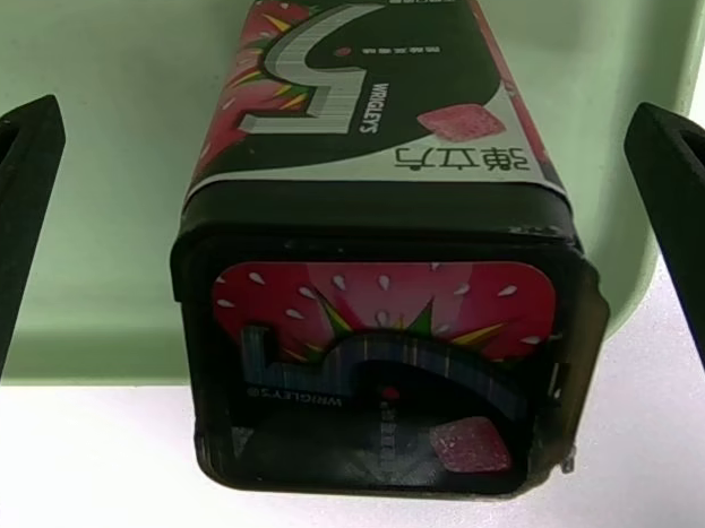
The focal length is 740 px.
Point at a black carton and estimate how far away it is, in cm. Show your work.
Location: (379, 247)
Edge pixels: (175, 240), (579, 240)
Span in the image = 579 - 175 = 404 px
True span: about 3.9 cm
Distance from the camera = focal length * true span / span in the image = 740 * 3.9 / 404 = 7.1 cm
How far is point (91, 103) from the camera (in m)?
0.157
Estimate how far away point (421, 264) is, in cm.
7.1
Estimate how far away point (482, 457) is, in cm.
8.2
